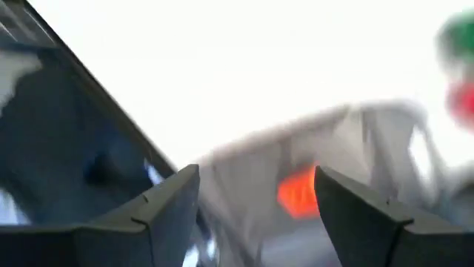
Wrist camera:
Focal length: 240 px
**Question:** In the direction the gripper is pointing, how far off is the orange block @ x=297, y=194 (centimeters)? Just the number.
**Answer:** 12.8

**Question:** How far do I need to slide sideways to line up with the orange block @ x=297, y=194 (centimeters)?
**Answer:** right: 5.7

